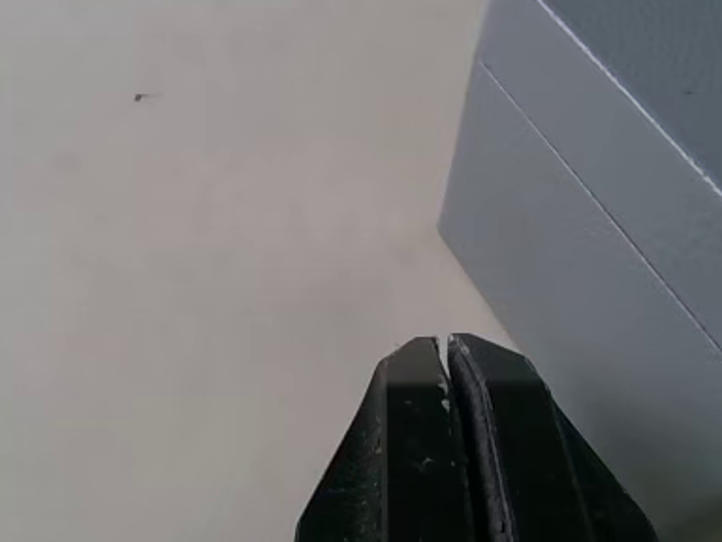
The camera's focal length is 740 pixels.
What is the distance between the camera and the spot at (439, 433)?
(A) 2.8 inches
(B) 1.7 inches
(C) 4.5 inches
A

I'd like to know which is nearer the camera: the spot at (207, 36) or the spot at (140, 382).
(A) the spot at (207, 36)
(B) the spot at (140, 382)
B

Give the depth of the spot at (194, 79) relative to the camera.
(A) 6.0 inches
(B) 10.7 inches
A

Quick one: depth of the spot at (70, 187)?
(A) 3.1 inches
(B) 5.3 inches
(C) 9.1 inches
(D) 15.5 inches
B

is the spot at (230, 262) behind the spot at (625, 2) depth-wise
(A) Yes
(B) No
A

